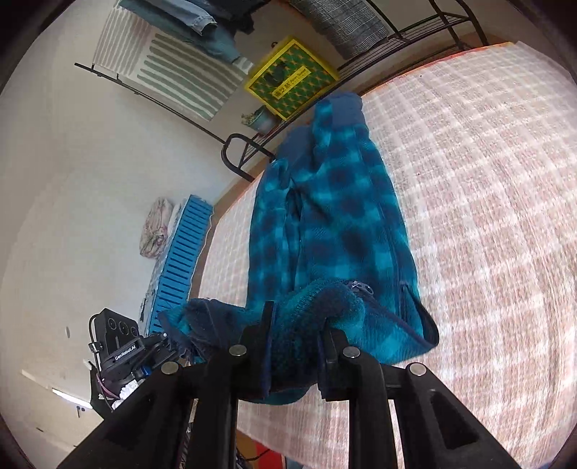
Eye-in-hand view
> I need to know: is the spot at [214, 283] over 30 centimeters from the camera?
A) No
B) Yes
B) Yes
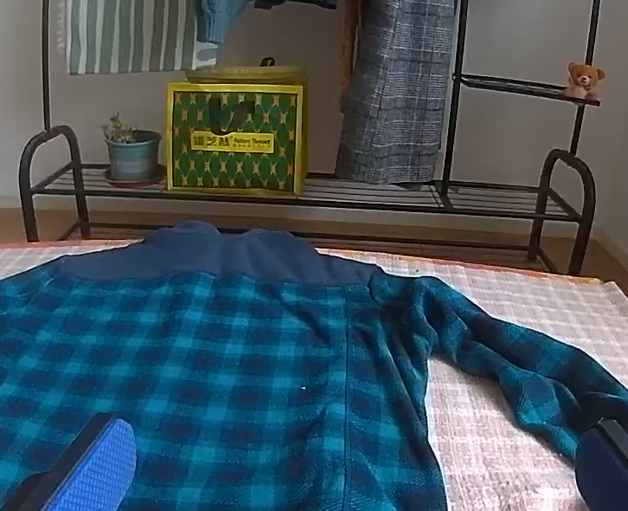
> I need to know: is the spot at [306, 432] over 80 centimeters from the camera?
A) No
B) Yes
A) No
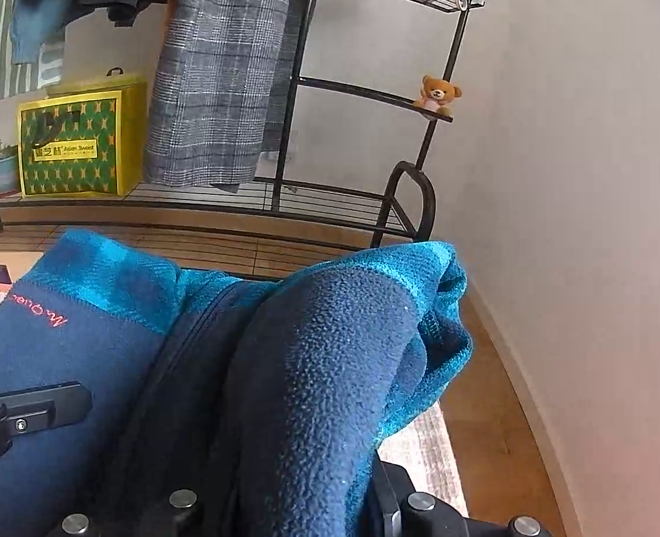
> I need to know: is the spot at [300, 250] over 72 centimeters from the camera?
A) No
B) Yes
B) Yes
